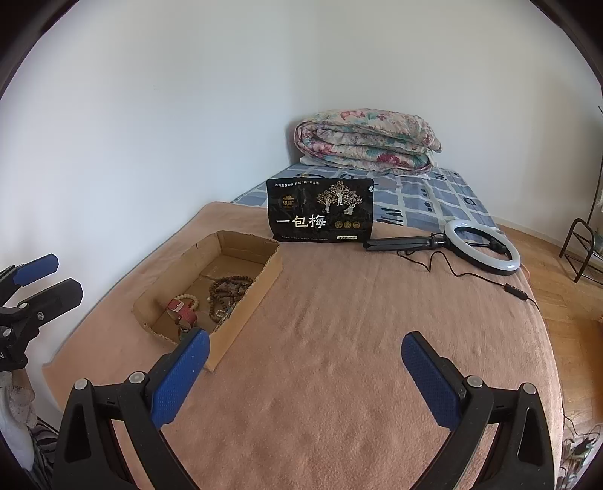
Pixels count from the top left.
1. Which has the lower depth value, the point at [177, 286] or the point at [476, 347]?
the point at [476, 347]
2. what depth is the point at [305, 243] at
541 mm
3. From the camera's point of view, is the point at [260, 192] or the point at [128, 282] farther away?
the point at [260, 192]
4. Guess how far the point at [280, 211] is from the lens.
513 mm
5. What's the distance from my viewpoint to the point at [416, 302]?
377 mm
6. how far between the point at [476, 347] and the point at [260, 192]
842 mm
